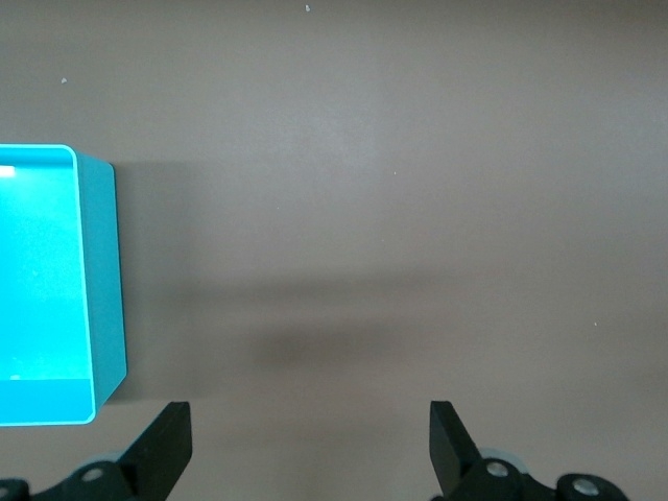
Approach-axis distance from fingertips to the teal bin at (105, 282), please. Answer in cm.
The teal bin at (105, 282): 33.4 centimeters.

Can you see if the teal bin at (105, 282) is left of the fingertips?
yes

